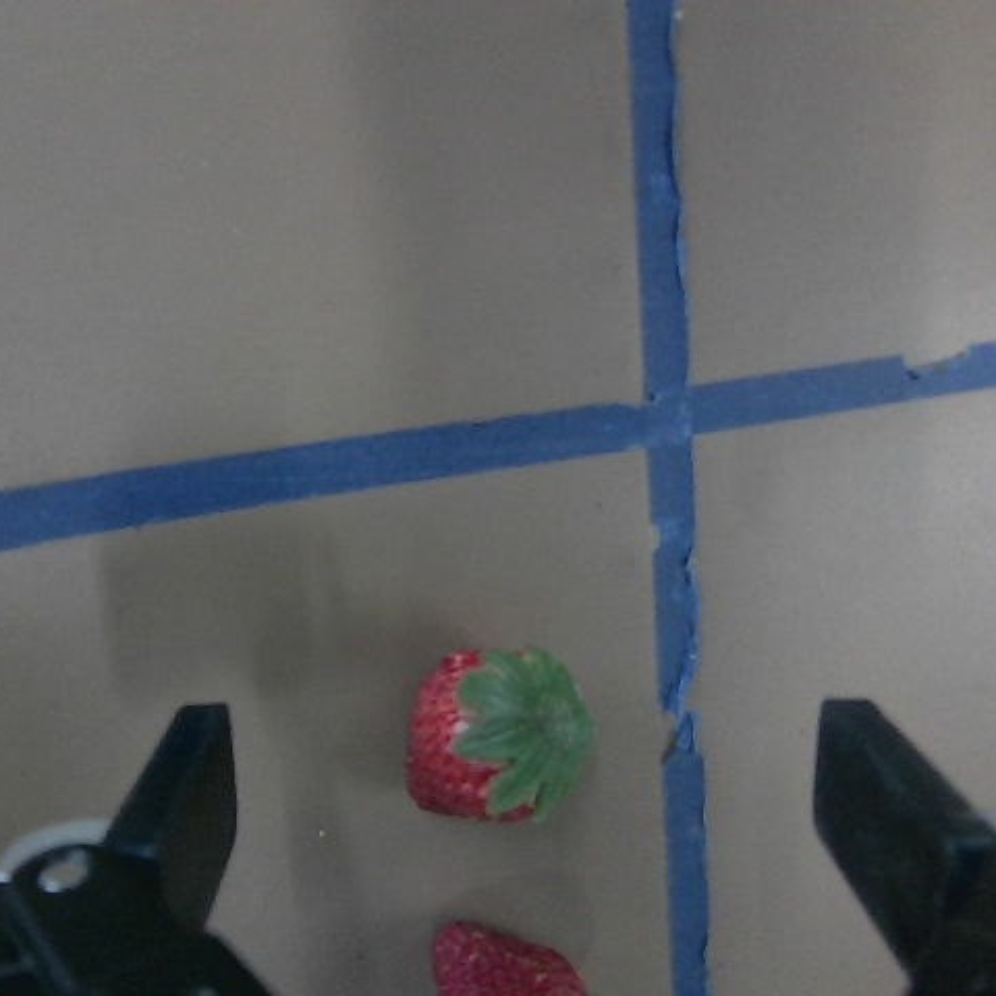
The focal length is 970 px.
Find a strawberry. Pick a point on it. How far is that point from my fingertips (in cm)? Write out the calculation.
Where the fingertips would meet: pixel (521, 730), depth ~ 15.9 cm
Strawberry: pixel (503, 727), depth ~ 16.2 cm
Ahead = object depth - fingertip depth = 16.2 - 15.9 = 0.3 cm
Right of the fingertips ~ -0.3 cm
Down from the fingertips ~ 0.0 cm
Distance = sqrt(ahead**2 + right**2 + down**2) = sqrt(0.3**2 + (-0.3)**2 + 0.0**2) = 0.4 cm
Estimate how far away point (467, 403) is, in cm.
17.8
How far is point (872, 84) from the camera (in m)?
0.187
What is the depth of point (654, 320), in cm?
18.5
